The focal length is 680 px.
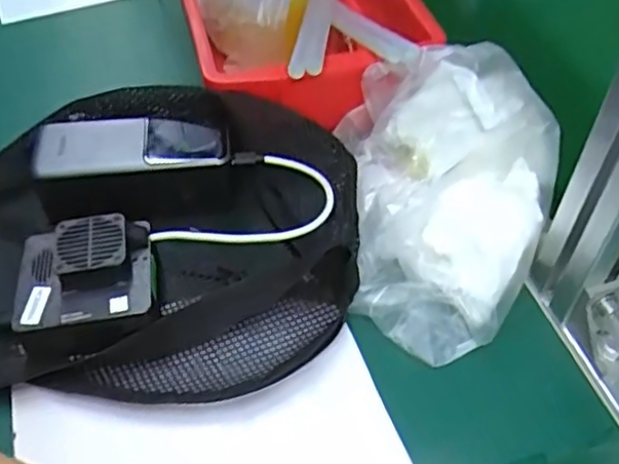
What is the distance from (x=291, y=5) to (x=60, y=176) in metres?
0.22

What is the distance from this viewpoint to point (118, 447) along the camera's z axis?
384 millimetres

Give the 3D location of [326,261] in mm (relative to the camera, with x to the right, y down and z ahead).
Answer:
(10, 17, 401)

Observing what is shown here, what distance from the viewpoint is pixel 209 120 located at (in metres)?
0.48

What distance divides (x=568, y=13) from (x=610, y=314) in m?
0.48

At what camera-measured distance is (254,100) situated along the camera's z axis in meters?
0.47

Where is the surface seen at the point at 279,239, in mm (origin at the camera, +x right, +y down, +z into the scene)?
(-18, 5, 409)

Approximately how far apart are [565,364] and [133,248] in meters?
0.35

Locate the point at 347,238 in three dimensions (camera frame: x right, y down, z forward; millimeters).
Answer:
(23, 4, 411)

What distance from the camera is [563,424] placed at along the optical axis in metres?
0.54

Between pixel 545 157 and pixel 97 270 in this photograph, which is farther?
pixel 545 157

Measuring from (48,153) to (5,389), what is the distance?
15.2 cm

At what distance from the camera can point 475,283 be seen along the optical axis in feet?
1.32

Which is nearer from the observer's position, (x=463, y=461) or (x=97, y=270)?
(x=97, y=270)

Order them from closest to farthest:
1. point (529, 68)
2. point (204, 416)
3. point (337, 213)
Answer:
point (204, 416) → point (337, 213) → point (529, 68)

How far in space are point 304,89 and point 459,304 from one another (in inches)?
6.99

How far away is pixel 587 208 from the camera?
360 millimetres

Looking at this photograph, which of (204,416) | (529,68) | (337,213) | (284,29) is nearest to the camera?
(204,416)

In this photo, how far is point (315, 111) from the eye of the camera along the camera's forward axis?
473 millimetres

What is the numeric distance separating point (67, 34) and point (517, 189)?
1.450 ft

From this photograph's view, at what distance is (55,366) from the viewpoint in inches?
14.97

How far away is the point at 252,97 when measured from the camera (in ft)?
1.52

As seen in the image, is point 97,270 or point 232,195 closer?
point 97,270
